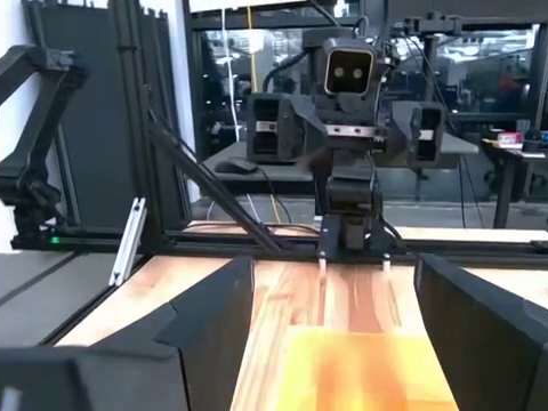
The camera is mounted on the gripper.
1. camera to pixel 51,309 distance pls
54 centimetres
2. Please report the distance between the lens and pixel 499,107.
327 centimetres
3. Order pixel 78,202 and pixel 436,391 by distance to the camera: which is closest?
pixel 436,391
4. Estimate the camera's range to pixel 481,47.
320 centimetres
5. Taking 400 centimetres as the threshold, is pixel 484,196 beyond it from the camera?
no
